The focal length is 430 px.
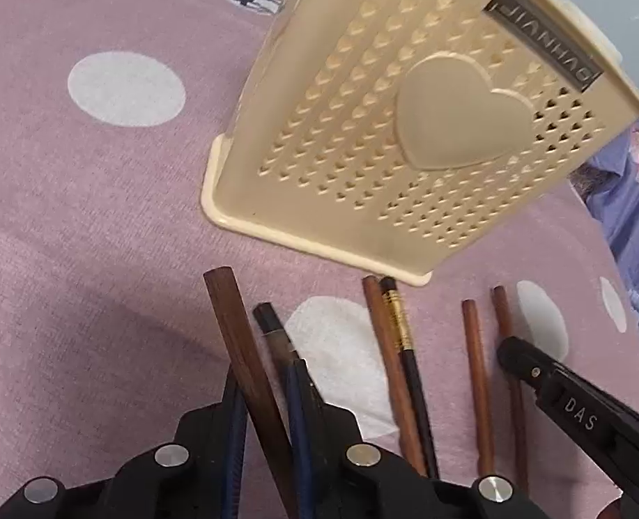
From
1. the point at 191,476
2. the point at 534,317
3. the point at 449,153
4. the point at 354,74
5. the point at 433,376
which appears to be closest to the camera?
the point at 191,476

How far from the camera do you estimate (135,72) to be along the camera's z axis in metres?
0.21

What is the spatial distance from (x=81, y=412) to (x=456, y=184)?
0.17 meters

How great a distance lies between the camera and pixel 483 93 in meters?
0.13

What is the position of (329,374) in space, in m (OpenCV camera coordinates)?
(0.005, 0.048, 0.176)

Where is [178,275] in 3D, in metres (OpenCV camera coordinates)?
(-0.056, 0.006, 0.165)

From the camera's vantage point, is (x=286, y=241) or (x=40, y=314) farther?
(x=286, y=241)

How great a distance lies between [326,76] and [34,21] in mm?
218

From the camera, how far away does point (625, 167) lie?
0.61 m

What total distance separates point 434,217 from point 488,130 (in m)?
0.05

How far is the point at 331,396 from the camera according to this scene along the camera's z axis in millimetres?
171

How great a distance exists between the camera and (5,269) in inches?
5.03

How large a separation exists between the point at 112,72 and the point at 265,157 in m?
0.13

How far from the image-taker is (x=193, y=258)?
0.17m

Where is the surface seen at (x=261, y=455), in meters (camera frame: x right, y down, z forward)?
(-0.020, 0.072, 0.144)

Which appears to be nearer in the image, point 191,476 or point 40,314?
point 191,476

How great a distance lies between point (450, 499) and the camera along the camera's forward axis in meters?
0.07

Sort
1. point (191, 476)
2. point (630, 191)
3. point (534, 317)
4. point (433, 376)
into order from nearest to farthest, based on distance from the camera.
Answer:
point (191, 476), point (433, 376), point (534, 317), point (630, 191)

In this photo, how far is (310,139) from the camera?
15.3 centimetres

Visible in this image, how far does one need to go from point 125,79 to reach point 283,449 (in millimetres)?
209

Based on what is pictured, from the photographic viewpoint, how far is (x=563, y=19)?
102 mm

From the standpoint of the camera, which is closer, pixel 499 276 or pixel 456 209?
pixel 456 209

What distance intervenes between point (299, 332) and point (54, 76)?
18.7cm
